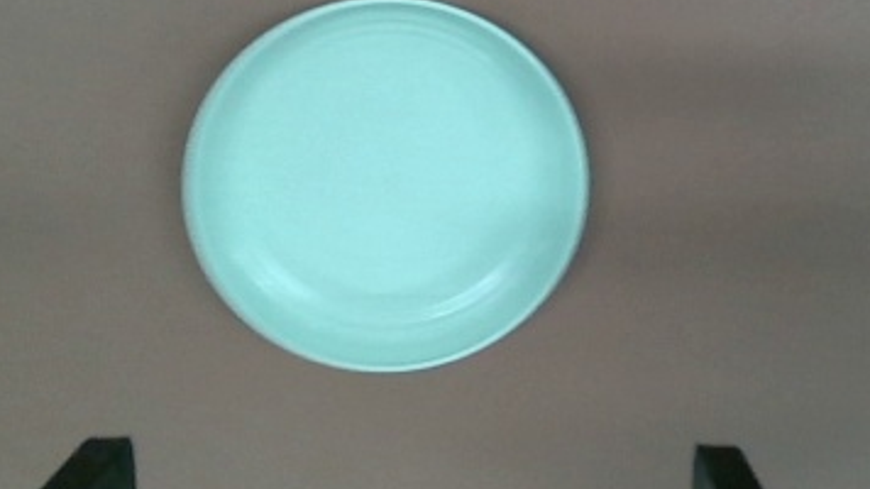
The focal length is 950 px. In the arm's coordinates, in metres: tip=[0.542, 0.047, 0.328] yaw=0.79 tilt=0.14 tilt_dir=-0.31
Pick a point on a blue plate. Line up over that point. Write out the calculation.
Blue plate: at (389, 155)
Spot straight below the gripper: (413, 84)
Gap right in the image ≈ -0.014 m
Gap up in the image ≈ -0.037 m
Image right, in the arm's axes = (cos(yaw), sin(yaw)) = (cos(0.79), sin(0.79)) = (0.704, 0.710)
Image up, in the arm's axes = (-sin(yaw), cos(yaw)) = (-0.710, 0.704)
Move = gap right * image right + gap up * image up = -0.014 * (0.704, 0.710) + (-0.037) * (-0.710, 0.704) = (0.016, -0.036) m
Target = tip + move = (0.542, 0.047) + (0.016, -0.036) = (0.558, 0.011) m
Length of the move = sqrt(0.016^2 + (-0.036)^2) = 0.039 m
Already lined up (within 0.02 m)? 0.039 >= 0.02, so no
